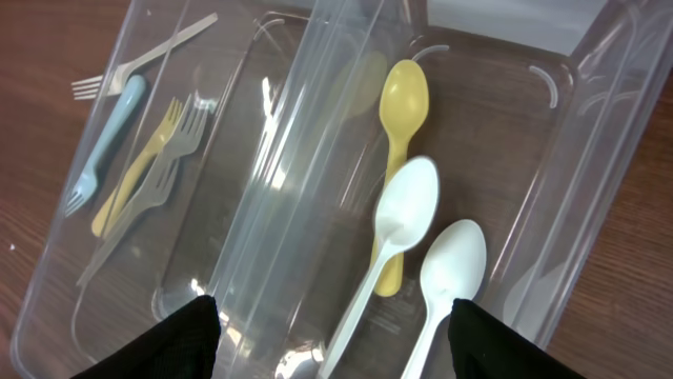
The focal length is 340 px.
Compare the depth of the point at (423, 22) and the point at (646, 147). Which is farther? -> The point at (423, 22)
Compare the depth of the point at (267, 63) and the point at (432, 120). Which is farther? -> The point at (267, 63)
I want to know how far the point at (626, 175) is from the camera. In inches, please. -> About 7.8 in
Please give distance of the point at (432, 120) from the point at (646, 147). In inches, please. -> About 4.8 in
How far off is the point at (584, 41) from whoever took this picture? In inches, please. -> About 8.0 in
Is the point at (510, 239) in excess of 15 in from the lens? -> No
